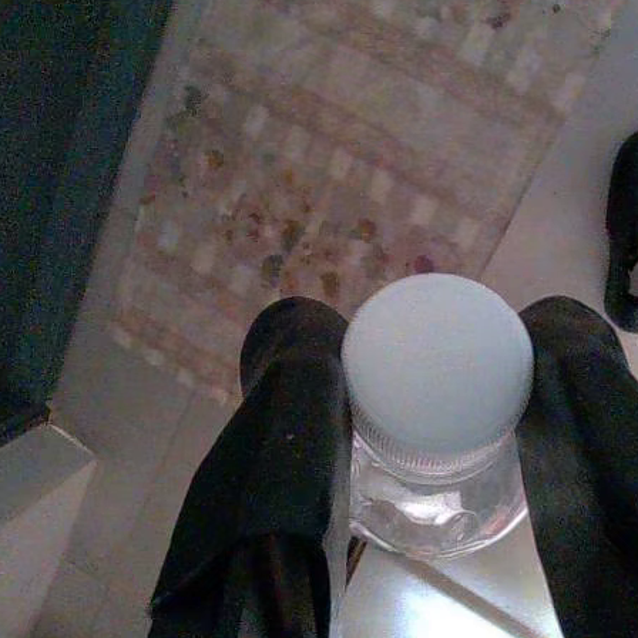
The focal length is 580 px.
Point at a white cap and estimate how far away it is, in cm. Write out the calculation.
Location: (435, 349)
Endpoints: (438, 274), (438, 474)
Size in pixels = 474 - 274 = 200 px
Real size ≈ 2.9 cm
Depth = focal length · real size / size in pixels = 580 · 2.9 / 200 = 8.4 cm
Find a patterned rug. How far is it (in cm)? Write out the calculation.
Location: (369, 111)
Endpoints: (172, 98), (513, 211)
Size in pixels = √((513 - 172)² + (211 - 98)²) = 359 px
Real size ≈ 40.3 cm
Depth = focal length · real size / size in pixels = 580 · 40.3 / 359 = 65.1 cm
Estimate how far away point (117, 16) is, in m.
0.610
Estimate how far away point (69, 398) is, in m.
0.820
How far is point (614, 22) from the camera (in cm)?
53.8
